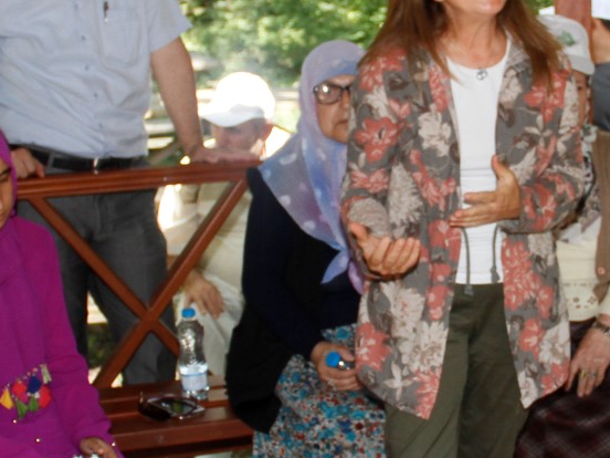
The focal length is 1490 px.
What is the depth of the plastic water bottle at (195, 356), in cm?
437.5
